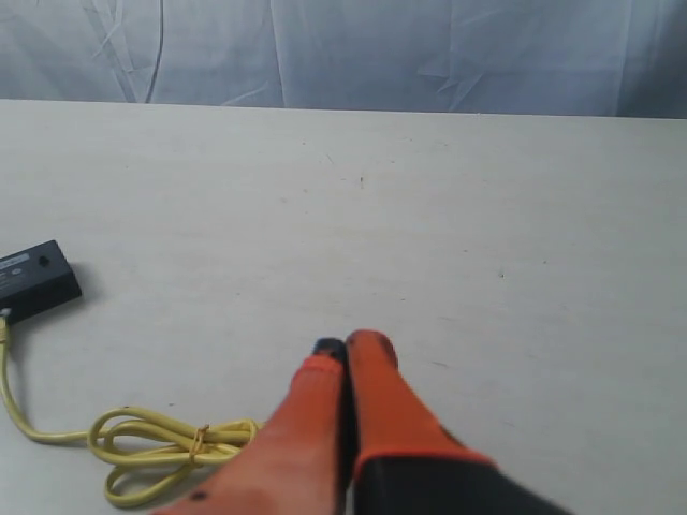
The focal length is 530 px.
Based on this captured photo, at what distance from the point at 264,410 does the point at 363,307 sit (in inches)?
4.19

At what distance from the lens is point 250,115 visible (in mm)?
679

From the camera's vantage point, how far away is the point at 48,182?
1.801 feet

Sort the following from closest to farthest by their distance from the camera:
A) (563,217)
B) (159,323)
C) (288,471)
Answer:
(288,471)
(159,323)
(563,217)

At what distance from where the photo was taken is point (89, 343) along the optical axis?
36.6cm

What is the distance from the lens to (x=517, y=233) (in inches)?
17.94

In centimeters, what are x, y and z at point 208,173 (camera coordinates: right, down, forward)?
(-14.0, -6.6, 55.7)

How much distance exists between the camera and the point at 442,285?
404mm

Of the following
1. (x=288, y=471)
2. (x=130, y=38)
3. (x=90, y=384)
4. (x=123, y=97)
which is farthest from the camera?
(x=123, y=97)

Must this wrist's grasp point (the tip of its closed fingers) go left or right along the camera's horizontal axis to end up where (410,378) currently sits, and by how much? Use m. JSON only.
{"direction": "right", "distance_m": 0.042}

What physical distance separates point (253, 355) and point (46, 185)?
0.337 meters

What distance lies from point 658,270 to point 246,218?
0.342m

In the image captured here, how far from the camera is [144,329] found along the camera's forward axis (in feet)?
1.230

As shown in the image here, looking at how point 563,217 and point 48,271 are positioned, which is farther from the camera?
point 563,217

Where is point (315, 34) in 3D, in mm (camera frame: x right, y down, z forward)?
(-40, -296, 781)

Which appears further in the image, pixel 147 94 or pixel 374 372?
pixel 147 94

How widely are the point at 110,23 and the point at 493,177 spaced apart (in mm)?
654

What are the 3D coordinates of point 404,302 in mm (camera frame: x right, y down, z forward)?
(46, 49, 390)

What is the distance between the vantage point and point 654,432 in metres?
0.300

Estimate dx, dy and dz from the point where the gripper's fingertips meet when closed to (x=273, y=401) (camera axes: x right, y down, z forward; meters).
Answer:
(-0.044, 0.067, 0.203)

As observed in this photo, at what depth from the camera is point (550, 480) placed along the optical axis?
0.917ft

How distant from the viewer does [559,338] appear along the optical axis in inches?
14.10

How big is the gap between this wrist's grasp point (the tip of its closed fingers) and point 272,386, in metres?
0.225

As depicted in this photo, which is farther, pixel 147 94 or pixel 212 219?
pixel 147 94

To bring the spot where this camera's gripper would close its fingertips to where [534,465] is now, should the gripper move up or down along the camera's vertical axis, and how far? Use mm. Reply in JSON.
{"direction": "down", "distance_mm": 89}

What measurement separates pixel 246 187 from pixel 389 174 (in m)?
0.146

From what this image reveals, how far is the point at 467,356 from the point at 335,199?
0.711ft
